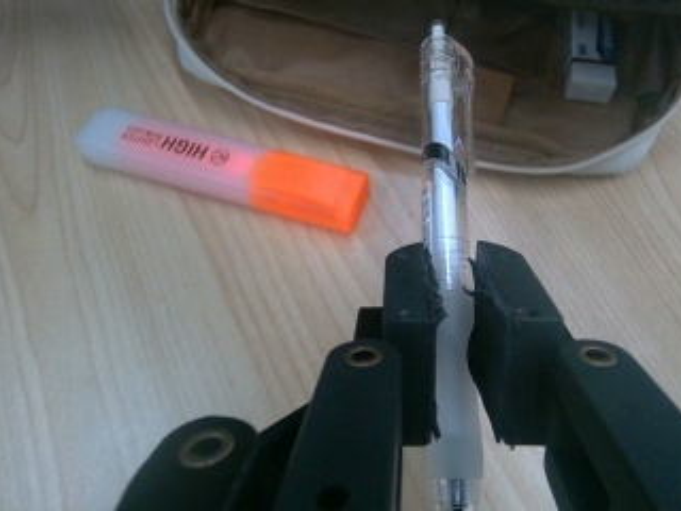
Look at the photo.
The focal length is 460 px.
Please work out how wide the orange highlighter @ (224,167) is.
About 2.2 centimetres.
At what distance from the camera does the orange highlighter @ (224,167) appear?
The camera is 17.4 centimetres from the orange highlighter @ (224,167).
